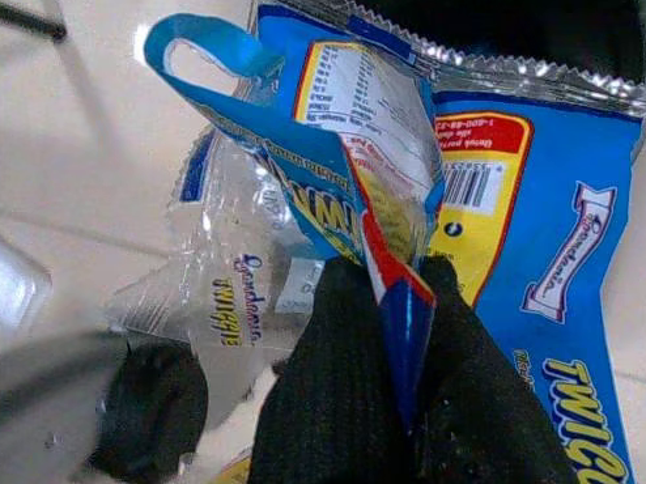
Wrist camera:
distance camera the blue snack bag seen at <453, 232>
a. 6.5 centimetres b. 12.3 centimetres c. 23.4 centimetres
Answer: b. 12.3 centimetres
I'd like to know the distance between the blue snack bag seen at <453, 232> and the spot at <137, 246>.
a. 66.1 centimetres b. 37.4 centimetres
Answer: a. 66.1 centimetres
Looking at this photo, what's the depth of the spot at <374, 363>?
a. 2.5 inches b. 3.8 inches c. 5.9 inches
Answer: a. 2.5 inches
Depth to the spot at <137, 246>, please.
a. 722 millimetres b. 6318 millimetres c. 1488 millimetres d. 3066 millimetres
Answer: a. 722 millimetres
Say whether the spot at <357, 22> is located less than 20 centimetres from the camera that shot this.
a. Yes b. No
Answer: a. Yes
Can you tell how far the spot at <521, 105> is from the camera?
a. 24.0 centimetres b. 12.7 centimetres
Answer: b. 12.7 centimetres
